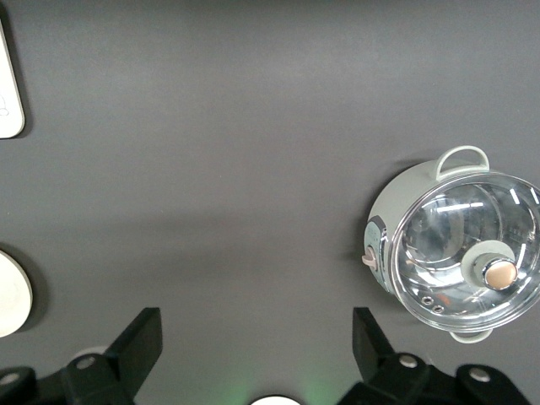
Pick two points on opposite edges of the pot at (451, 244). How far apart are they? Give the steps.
Actual size ≈ 23.5 cm
Edges: (413, 314), (507, 175)
Size in the image = √((507 − 413)² + (314 − 175)²) = 168 px
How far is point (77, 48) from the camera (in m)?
0.514
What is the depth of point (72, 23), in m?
0.504
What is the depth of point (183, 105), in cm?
53.4
